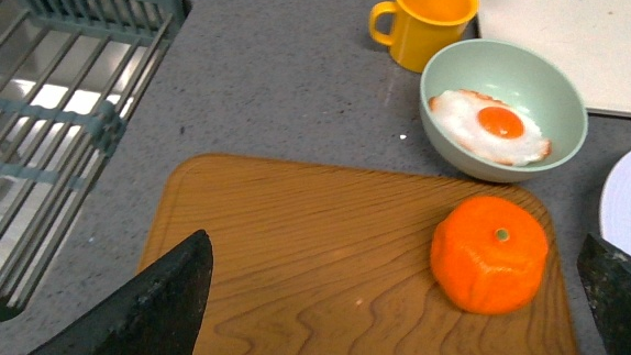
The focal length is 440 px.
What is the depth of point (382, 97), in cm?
40.6
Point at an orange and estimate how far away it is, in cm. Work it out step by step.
Position in the image: (489, 246)
Edge pixels: (477, 312), (499, 198)
Span in pixels = √((499 - 477)² + (312 - 198)²) = 116 px
Actual span ≈ 7.2 cm
Depth = focal length × actual span / span in pixels = 440 × 7.2 / 116 = 27.3 cm
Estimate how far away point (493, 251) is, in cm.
25.7
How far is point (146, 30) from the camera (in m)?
0.50
